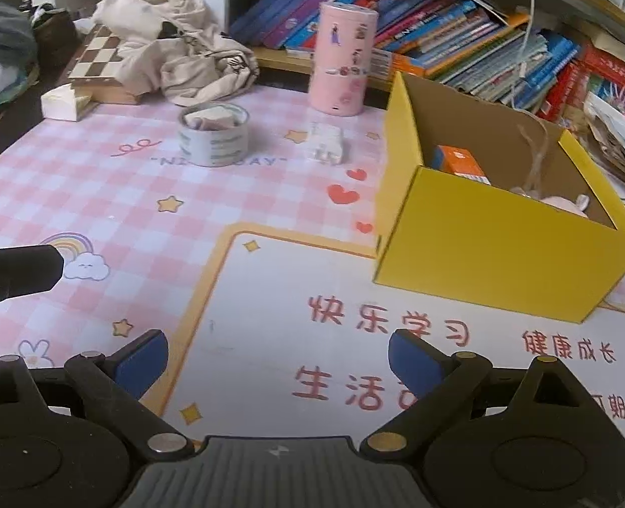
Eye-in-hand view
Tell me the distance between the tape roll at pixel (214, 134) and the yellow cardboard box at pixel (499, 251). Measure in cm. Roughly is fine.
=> 30
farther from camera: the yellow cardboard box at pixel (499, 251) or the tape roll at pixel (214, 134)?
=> tape roll
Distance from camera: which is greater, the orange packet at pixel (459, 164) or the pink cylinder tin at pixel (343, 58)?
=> pink cylinder tin
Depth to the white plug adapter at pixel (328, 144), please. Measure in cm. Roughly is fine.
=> 43
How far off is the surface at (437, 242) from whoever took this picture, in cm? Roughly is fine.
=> 28
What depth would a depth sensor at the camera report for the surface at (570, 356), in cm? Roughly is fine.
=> 29
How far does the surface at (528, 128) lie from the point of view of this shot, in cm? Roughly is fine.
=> 39
